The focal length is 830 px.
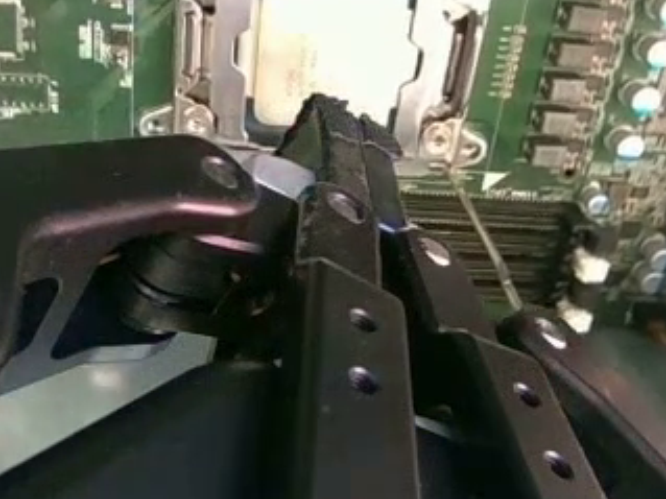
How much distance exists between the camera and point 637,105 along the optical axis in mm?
237

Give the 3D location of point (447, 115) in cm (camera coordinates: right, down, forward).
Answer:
(3.3, -3.9, 24.0)

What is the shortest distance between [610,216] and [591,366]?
0.161 metres

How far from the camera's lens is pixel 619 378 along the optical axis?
119 mm

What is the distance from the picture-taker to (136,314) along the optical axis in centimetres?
10.6

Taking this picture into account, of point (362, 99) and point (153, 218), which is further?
point (362, 99)

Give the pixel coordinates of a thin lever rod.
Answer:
(491, 245)

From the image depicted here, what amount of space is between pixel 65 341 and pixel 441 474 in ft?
0.151

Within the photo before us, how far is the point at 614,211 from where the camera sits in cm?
26.7

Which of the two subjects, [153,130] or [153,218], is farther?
[153,130]

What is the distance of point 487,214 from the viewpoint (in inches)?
10.30

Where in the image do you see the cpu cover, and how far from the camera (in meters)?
[207,34], 0.218 meters

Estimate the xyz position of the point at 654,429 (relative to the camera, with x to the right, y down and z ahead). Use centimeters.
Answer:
(4.1, 2.3, 11.0)

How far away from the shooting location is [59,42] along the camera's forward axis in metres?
0.221

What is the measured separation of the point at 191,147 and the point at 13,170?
0.093 feet

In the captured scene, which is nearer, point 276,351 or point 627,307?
point 276,351

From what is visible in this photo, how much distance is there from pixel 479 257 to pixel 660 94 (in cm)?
7.2

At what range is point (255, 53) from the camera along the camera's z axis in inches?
8.68

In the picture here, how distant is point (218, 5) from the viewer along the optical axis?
0.213 metres
